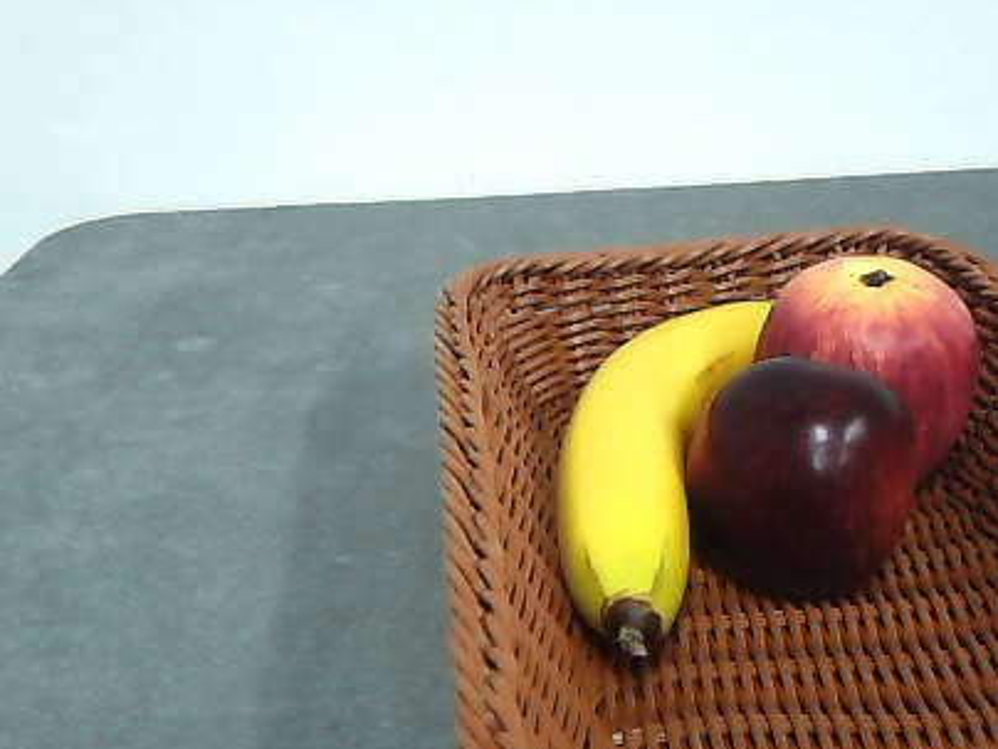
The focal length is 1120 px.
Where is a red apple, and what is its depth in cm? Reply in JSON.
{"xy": [878, 317], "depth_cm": 33.5}
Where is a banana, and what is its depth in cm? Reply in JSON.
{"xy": [621, 456], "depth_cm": 31.6}
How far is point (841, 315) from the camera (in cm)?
33.8
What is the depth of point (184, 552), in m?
0.381
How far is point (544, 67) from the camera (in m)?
0.672
